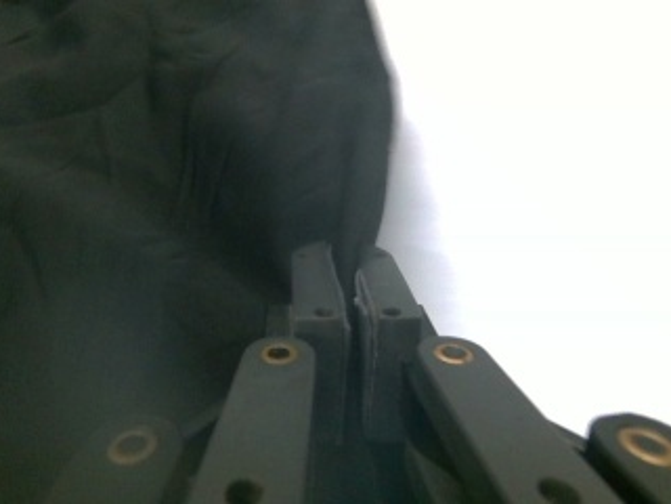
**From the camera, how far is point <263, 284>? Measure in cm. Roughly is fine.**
13cm.

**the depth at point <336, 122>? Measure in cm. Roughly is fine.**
16cm.

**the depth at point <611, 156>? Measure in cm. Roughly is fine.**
15cm.

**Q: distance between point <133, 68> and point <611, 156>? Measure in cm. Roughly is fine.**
18cm.

